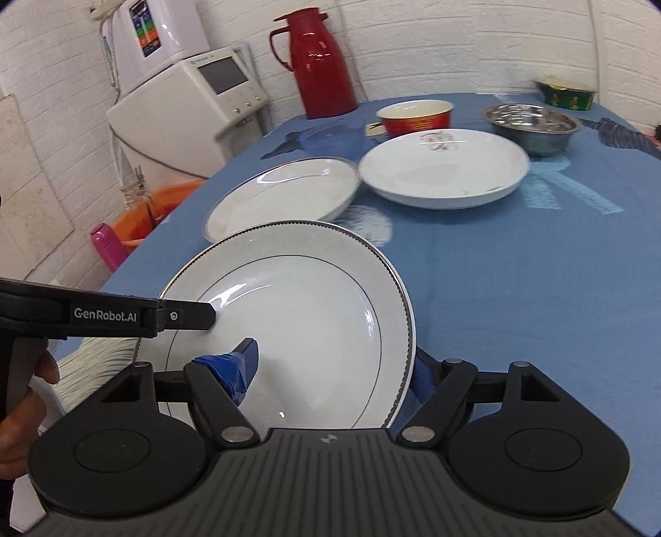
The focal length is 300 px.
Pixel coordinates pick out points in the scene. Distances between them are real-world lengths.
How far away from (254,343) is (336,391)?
44 mm

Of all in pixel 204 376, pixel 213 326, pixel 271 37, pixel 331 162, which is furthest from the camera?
pixel 271 37

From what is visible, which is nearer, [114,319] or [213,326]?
[114,319]

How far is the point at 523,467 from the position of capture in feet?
0.130

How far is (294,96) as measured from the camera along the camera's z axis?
790 millimetres

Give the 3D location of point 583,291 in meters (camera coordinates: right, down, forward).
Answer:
(0.176, 0.016, 0.160)

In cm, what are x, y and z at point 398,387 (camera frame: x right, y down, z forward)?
(2.6, 4.5, 10.9)

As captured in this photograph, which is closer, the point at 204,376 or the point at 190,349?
the point at 204,376

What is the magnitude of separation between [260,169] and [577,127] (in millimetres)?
485

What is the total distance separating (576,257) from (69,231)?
1.139 m

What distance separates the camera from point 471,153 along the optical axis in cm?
32.4

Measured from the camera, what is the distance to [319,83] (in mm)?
644

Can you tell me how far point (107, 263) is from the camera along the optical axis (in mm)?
586

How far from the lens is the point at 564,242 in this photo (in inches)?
7.79

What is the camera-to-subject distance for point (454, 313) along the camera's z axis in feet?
0.608

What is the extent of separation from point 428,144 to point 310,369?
323 mm

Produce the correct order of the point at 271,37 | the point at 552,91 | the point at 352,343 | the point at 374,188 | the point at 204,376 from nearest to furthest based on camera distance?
the point at 204,376 → the point at 352,343 → the point at 374,188 → the point at 552,91 → the point at 271,37

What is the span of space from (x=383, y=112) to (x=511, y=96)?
43.2cm

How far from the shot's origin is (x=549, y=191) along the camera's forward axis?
25.3cm

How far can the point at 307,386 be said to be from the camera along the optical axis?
5.54 inches

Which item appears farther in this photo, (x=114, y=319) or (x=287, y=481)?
(x=114, y=319)

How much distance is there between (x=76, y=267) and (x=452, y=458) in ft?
3.522

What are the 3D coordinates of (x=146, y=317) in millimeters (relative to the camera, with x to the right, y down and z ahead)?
(-80, 21, 116)
